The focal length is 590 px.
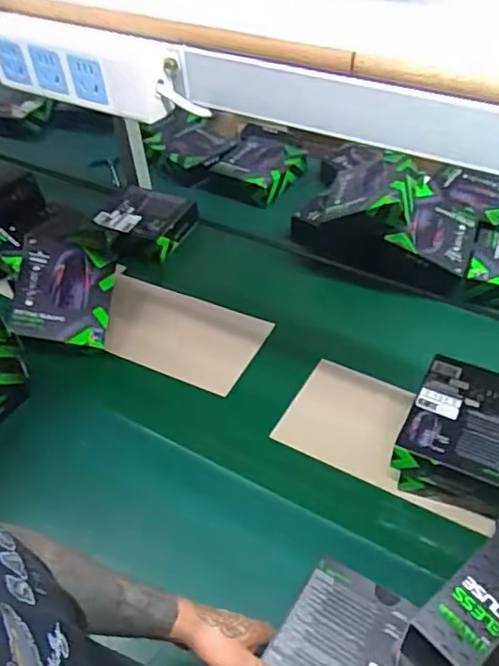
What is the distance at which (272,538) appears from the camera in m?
0.789

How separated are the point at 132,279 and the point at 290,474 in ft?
1.695

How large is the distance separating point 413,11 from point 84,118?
1.218 metres

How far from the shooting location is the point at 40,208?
114.6 centimetres

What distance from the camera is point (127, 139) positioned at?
1.247 metres

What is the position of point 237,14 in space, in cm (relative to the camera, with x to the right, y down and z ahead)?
(-1.0, -26.7, 51.1)

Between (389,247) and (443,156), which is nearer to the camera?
(443,156)

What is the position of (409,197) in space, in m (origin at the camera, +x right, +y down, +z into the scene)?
(0.283, -0.239, 1.056)

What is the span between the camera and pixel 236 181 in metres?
1.310

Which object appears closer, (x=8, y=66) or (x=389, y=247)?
(x=8, y=66)

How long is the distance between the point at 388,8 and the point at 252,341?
0.660 m

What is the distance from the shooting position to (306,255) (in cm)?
119.3

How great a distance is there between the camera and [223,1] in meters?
0.508

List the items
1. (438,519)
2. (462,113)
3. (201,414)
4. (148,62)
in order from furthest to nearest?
(201,414), (438,519), (148,62), (462,113)

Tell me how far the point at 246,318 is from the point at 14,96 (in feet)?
3.073

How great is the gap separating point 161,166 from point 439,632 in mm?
1242

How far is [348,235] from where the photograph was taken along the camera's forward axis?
3.648 ft

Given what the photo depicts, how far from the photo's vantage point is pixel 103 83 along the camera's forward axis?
457mm

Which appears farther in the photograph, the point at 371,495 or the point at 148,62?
the point at 371,495

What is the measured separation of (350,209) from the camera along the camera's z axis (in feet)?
3.550

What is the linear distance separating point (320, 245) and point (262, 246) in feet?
0.416

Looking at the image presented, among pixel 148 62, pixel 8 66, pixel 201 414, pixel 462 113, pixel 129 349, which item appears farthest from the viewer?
pixel 129 349

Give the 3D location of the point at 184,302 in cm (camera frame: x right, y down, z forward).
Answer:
(-12.2, -5.8, 112.8)
